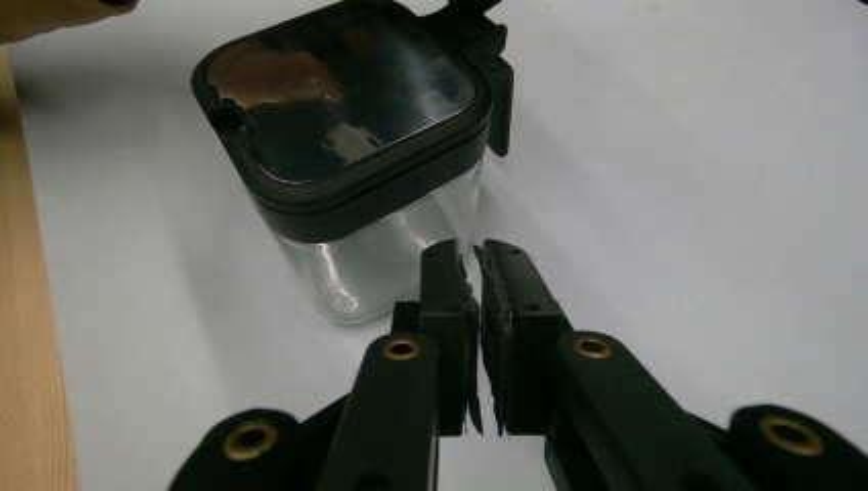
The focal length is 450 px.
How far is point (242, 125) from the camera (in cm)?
11.7
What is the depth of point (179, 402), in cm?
16.5
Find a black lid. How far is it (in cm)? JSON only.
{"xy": [342, 97], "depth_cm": 12.2}
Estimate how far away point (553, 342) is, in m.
0.072
